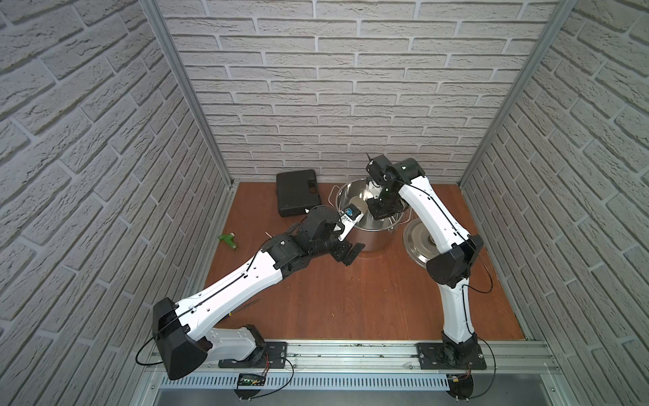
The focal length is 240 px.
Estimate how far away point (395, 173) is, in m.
0.589
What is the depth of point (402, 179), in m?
0.579
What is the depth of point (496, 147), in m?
1.027
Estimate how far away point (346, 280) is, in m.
0.913
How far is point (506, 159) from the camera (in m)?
0.962
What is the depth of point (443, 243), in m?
0.541
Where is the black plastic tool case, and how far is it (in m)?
(292, 187), 1.149 m
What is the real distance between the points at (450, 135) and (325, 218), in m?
0.831
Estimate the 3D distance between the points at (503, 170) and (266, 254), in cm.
97.9
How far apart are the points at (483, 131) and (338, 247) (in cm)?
86.5
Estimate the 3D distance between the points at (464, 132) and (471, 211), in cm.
38.2
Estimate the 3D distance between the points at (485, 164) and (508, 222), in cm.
29.3
